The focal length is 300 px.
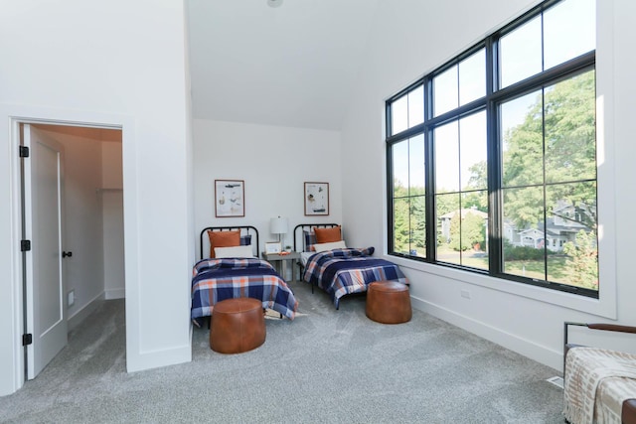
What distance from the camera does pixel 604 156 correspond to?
2.01m

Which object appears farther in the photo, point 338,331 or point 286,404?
point 338,331

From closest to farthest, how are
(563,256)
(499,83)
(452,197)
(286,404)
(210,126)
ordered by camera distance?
(286,404), (563,256), (499,83), (452,197), (210,126)

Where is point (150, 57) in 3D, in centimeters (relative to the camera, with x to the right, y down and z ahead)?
(-134, -124, 239)

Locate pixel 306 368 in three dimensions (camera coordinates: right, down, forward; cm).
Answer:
(-9, 123, 236)

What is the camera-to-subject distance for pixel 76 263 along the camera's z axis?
140 inches

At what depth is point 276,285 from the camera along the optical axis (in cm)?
326

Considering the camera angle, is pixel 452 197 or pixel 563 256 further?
pixel 452 197

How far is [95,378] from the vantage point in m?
2.24

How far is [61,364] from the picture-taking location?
244 cm

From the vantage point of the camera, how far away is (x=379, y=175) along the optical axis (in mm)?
4516

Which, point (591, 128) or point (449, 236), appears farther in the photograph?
point (449, 236)

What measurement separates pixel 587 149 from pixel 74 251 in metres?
5.11

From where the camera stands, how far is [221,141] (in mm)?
5184

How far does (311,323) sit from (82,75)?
120 inches

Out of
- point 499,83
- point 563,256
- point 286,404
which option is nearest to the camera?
point 286,404

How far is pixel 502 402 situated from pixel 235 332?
6.69 ft

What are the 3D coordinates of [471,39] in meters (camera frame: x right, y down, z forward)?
(1.52, -1.72, 2.97)

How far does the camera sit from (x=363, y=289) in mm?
3652

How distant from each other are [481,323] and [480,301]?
205 mm

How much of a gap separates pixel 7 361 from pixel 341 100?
5.15m

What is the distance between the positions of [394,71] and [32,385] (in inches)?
191

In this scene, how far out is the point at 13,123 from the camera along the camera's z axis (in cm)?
213
